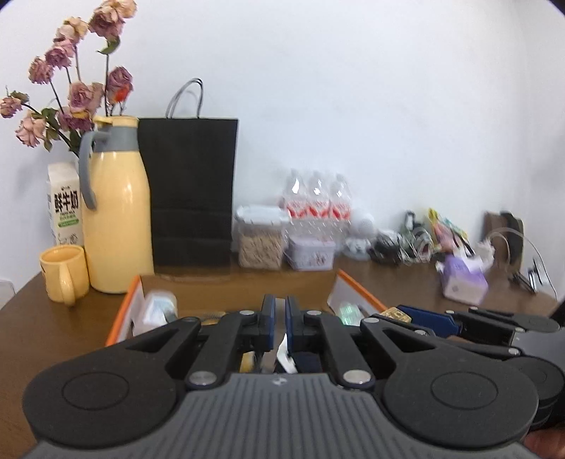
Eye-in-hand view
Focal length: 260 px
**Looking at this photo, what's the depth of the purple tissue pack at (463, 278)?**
48.3 cm

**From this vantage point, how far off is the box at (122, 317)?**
24.6 cm

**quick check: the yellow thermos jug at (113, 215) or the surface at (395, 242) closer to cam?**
the yellow thermos jug at (113, 215)

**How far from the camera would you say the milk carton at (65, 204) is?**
41.5 cm

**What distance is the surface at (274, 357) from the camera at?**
26.9 cm

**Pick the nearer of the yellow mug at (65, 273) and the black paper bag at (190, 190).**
the yellow mug

